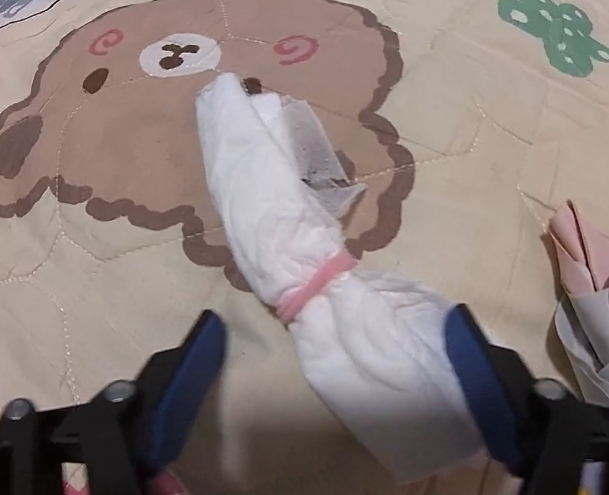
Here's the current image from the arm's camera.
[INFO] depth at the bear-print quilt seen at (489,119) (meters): 0.151
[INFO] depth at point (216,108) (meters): 0.128
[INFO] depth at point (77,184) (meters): 0.144
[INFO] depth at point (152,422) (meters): 0.071
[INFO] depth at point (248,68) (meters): 0.168
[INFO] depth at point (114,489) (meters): 0.051
